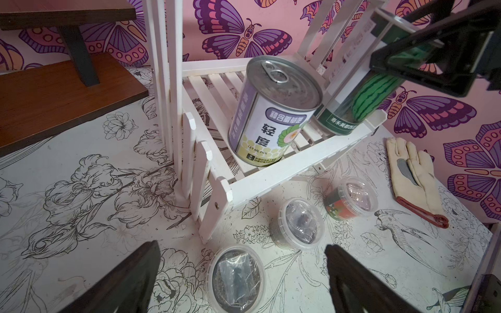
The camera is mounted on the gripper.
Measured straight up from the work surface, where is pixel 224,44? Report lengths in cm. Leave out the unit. 4.3
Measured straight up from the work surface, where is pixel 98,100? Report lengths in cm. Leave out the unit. 1.5
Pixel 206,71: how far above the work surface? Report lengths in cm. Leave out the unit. 13.6
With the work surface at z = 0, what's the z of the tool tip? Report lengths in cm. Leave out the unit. 19.2
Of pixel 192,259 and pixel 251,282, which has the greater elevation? pixel 251,282
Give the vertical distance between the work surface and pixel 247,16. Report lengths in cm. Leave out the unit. 11.2
